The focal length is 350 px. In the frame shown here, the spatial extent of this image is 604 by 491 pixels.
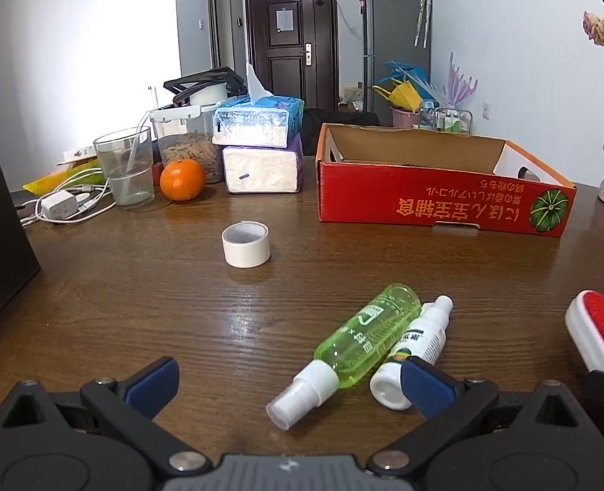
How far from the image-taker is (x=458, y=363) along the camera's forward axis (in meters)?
0.212

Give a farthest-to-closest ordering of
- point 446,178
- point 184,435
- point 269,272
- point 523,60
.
point 523,60, point 446,178, point 269,272, point 184,435

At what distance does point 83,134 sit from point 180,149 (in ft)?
9.340

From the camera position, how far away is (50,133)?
2.556 meters

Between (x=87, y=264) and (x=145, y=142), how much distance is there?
193mm

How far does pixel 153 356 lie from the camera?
0.733ft

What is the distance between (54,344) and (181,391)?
0.433 feet

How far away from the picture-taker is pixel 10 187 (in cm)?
286.3

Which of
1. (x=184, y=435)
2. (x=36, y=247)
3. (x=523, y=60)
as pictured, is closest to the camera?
(x=184, y=435)

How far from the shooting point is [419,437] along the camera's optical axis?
0.064m

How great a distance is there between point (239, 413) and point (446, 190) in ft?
0.988

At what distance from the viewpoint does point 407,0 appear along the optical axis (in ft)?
7.518

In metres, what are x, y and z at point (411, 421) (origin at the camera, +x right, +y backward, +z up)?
(0.065, -0.177, -0.101)

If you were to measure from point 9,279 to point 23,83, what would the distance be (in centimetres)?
349.7

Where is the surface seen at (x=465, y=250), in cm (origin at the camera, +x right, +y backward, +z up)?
(17.0, -33.6, -0.3)

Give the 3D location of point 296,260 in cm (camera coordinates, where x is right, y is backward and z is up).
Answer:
(-0.5, -32.7, -1.4)

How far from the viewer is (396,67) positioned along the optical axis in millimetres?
2342

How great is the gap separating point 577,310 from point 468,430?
0.607ft

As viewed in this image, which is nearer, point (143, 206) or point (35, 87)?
point (143, 206)

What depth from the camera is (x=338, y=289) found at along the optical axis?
0.287 m

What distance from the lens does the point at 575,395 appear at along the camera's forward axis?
17.2 cm

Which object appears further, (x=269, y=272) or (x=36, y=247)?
(x=36, y=247)

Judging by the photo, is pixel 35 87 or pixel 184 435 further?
pixel 35 87
